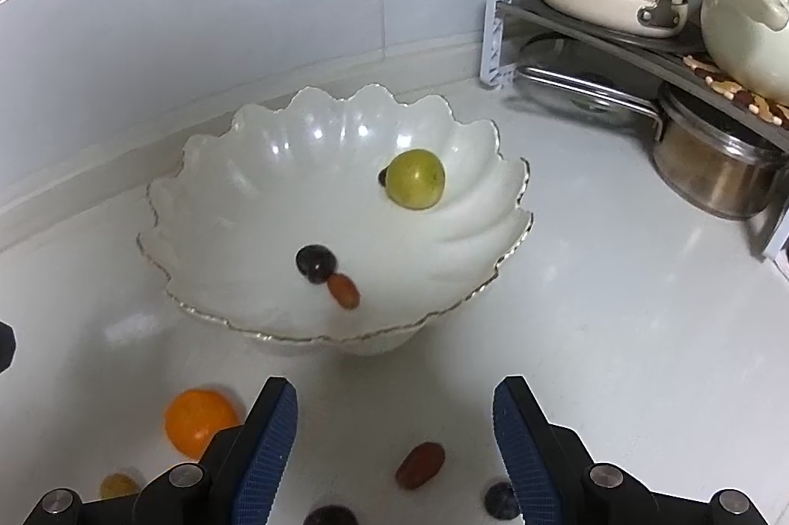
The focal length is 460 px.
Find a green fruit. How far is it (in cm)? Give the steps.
Pixel: (414, 176)
Opposite edges: (386, 195), (442, 167)
Size in the image = √((442 - 386)² + (195 - 167)²) = 63 px
Actual size ≈ 5.2 cm
Distance from the camera = focal length × actual size / size in the image = 460 × 5.2 / 63 = 38.0 cm
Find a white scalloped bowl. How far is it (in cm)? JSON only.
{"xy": [210, 213], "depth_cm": 35.7}
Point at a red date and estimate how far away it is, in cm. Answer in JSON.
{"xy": [418, 464], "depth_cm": 23.4}
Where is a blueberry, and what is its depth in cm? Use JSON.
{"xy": [502, 500], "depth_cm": 21.8}
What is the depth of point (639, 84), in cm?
49.1
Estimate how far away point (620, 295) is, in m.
0.327
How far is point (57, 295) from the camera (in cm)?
33.3
